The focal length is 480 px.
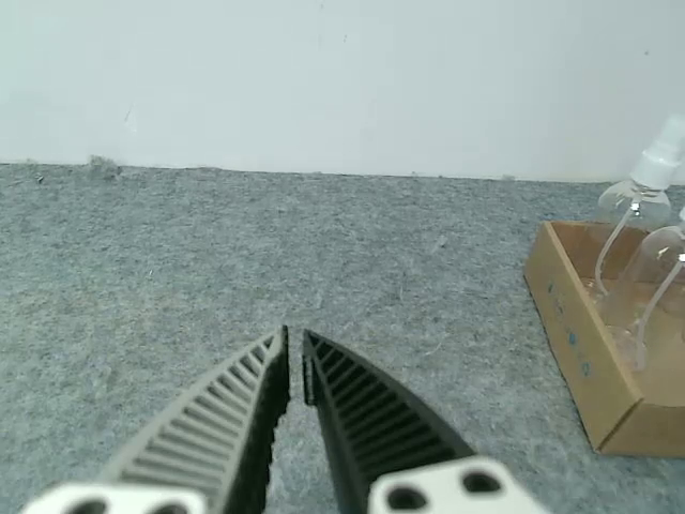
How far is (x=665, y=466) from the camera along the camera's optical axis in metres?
0.281

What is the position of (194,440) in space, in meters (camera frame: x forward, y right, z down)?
(0.087, -0.026, 0.033)

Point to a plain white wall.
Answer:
[321, 74]

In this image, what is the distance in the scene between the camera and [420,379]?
32.0 cm

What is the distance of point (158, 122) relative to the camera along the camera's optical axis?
0.497 m

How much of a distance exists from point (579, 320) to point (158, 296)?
29.6 cm

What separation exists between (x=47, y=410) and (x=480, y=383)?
26.9cm

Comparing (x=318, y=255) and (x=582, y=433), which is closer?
(x=582, y=433)

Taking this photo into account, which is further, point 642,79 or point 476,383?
point 642,79

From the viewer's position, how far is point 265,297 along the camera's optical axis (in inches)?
14.62

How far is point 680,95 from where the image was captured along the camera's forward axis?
491 mm

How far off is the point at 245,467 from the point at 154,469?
0.049 feet

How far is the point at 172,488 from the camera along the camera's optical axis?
76 millimetres

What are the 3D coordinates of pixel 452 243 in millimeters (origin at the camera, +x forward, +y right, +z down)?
(442, 102, -15)

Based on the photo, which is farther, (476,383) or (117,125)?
(117,125)

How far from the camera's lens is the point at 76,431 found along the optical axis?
0.280m

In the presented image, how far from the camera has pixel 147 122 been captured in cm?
49.6

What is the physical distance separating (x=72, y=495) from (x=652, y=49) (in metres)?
0.568
